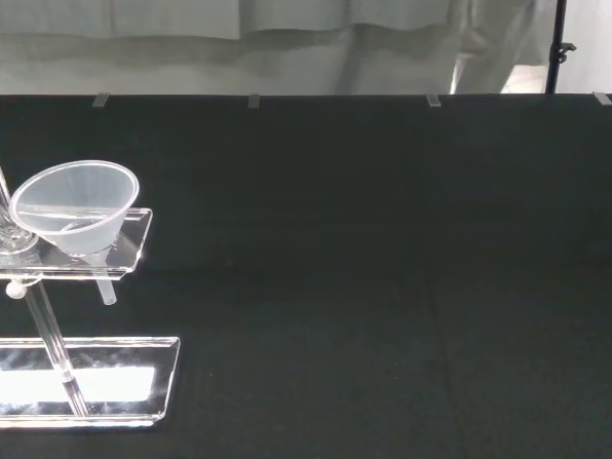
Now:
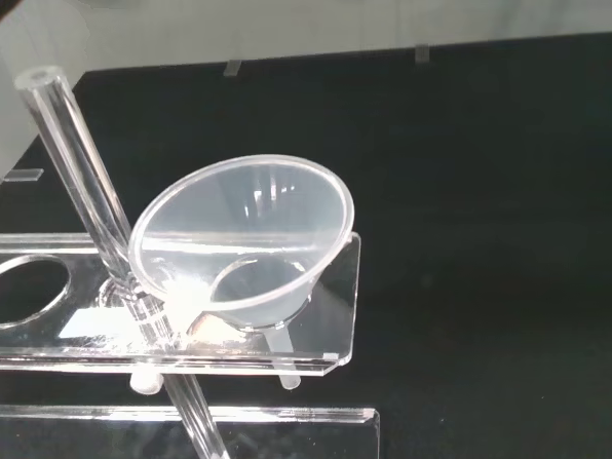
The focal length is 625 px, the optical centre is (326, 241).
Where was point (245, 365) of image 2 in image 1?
[75, 273]
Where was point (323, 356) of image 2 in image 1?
[119, 268]
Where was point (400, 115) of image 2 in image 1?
[230, 146]
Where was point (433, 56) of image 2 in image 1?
[262, 103]
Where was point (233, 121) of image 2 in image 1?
[98, 142]
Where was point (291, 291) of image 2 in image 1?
[95, 227]
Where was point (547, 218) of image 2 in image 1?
[316, 222]
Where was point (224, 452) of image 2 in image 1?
[68, 357]
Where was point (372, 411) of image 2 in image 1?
[175, 338]
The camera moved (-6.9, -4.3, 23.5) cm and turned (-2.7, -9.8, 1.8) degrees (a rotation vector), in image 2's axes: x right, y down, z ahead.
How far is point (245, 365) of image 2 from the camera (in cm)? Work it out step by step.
Match in image 1: (75, 273)
Lens distortion: small
Without the rotation = (75, 273) rotated by (2.7, 9.8, -1.8) degrees = (193, 248)
Parallax in y = 248 − 365 = -117 px
Pixels from centre = 248 − 241 = 7 px
Depth = (focal length × move down − pixels from centre × move ahead) ÷ parallax = (625 × (-4.3) − 7 × 23.5) ÷ (-117) = (-2687.5 − 164.5) ÷ (-117) = -2852 ÷ (-117) = 24.4 cm
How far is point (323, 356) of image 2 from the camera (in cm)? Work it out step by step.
Match in image 1: (119, 268)
Lens distortion: small
Without the rotation = (119, 268) rotated by (2.7, 9.8, -1.8) degrees = (233, 243)
Parallax in y = 243 − 356 = -113 px
Pixels from centre = 243 − 241 = 2 px
Depth = (focal length × move down − pixels from centre × move ahead) ÷ parallax = (625 × (-4.3) − 2 × 23.5) ÷ (-113) = (-2687.5 − 47) ÷ (-113) = -2734.5 ÷ (-113) = 24.2 cm
